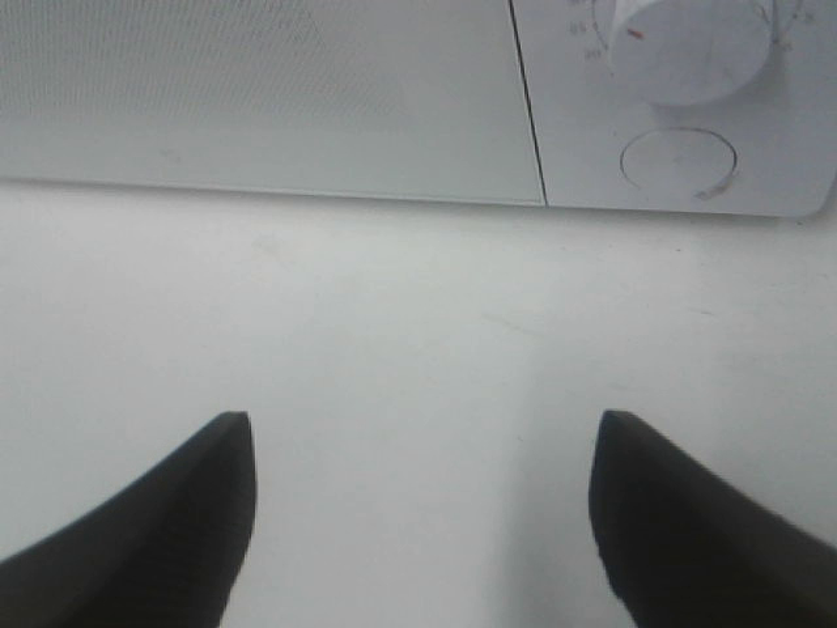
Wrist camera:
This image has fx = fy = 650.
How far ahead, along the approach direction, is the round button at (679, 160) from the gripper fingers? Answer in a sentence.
The axial distance from the jaws to the round button at (679, 160) is 117 mm.
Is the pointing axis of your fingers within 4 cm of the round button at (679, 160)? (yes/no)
no
